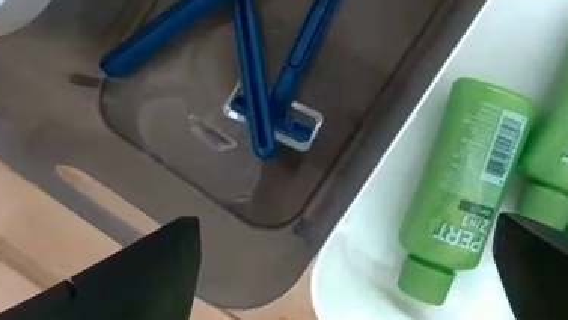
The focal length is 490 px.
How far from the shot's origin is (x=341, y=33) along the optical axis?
23.4cm

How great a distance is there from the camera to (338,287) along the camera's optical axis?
0.643 ft

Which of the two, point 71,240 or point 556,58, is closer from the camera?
point 556,58

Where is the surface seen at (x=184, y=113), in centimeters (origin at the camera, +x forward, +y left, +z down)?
(24.5, 4.9, -2.3)

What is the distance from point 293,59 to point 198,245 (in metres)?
0.133

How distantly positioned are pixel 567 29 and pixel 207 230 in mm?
197

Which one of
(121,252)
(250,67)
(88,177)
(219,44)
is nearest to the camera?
(121,252)

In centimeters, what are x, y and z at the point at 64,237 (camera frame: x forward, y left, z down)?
(25.7, 11.2, 4.0)

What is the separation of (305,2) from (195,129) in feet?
0.266

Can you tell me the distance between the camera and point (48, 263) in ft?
0.848

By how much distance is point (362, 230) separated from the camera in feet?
0.767

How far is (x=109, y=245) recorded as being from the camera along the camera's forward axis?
0.255 meters

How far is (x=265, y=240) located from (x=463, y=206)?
95mm

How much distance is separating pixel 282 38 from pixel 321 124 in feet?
0.148

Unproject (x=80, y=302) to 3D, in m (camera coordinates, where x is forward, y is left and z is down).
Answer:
(0.069, 0.028, 0.020)

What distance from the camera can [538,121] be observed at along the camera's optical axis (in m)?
0.210

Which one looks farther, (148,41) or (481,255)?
(148,41)

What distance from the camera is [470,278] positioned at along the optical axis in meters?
0.228

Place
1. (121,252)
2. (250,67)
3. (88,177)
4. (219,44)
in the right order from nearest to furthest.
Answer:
(121,252)
(88,177)
(250,67)
(219,44)

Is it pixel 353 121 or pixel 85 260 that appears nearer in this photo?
pixel 353 121

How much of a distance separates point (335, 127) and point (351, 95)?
0.017 meters

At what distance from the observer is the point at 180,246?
0.094 meters

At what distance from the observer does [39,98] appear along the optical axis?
20.8cm
